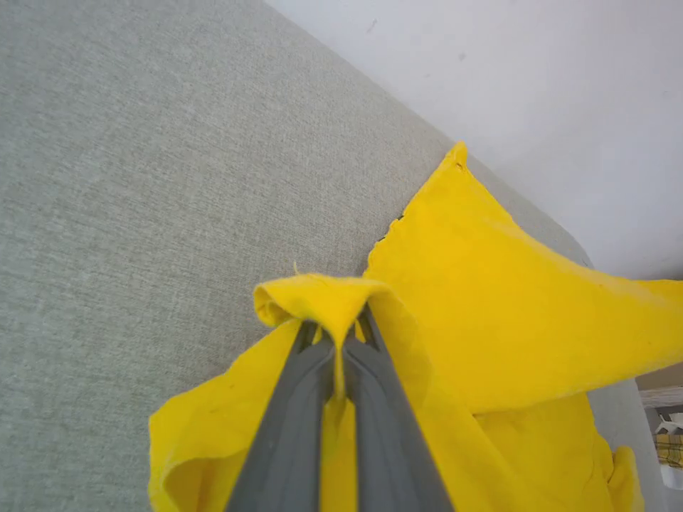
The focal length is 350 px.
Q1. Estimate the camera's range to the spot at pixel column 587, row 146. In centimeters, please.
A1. 60.2

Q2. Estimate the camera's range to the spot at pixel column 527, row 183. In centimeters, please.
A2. 69.1

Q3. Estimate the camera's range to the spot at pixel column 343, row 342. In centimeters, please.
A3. 8.0

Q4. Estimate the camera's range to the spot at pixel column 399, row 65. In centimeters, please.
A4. 50.5

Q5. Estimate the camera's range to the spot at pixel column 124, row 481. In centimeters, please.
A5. 12.9

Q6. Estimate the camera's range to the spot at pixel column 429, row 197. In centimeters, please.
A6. 31.1

